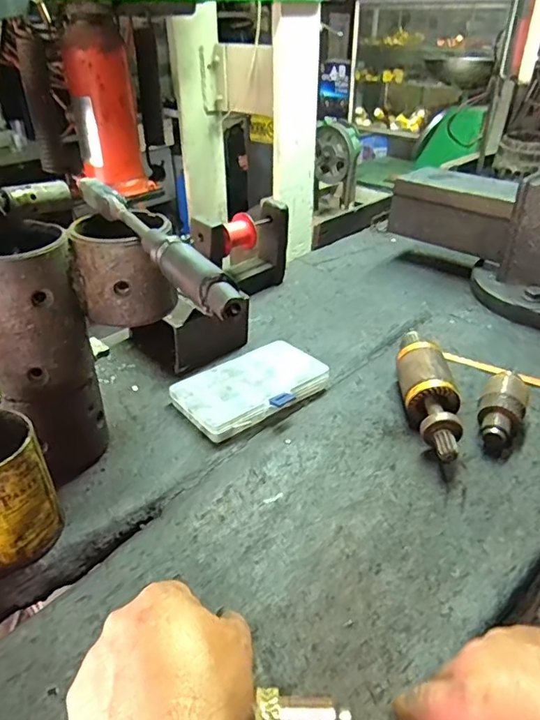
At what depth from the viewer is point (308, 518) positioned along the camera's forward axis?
0.499m

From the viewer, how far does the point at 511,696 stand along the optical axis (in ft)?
0.879

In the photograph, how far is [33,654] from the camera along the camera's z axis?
389mm

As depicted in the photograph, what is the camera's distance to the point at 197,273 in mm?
360

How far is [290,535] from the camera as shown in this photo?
0.484 m

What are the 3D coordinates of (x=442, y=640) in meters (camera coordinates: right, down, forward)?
(0.131, 0.213, 0.398)

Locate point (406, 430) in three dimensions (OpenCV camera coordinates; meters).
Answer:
(0.154, 0.079, 0.592)

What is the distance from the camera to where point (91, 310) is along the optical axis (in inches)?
18.45

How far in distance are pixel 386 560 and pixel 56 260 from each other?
38.1 cm

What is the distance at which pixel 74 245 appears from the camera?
44.2 cm

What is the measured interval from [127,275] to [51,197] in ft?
0.370

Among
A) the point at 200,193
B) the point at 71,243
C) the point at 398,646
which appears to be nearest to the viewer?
the point at 398,646

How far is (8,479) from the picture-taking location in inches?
15.63

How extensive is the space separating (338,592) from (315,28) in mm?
929

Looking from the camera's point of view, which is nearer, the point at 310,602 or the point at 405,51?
the point at 310,602

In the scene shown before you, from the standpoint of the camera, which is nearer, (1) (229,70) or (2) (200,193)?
(1) (229,70)

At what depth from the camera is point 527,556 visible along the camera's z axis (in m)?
0.457

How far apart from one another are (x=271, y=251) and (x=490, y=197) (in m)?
0.345

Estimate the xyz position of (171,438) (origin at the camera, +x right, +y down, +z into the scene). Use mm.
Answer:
(-108, 86, 571)

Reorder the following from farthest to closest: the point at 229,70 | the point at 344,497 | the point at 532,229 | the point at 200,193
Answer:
the point at 200,193 → the point at 229,70 → the point at 532,229 → the point at 344,497

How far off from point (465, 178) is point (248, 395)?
0.584 meters

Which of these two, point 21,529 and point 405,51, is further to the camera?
point 405,51

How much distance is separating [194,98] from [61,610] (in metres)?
1.079
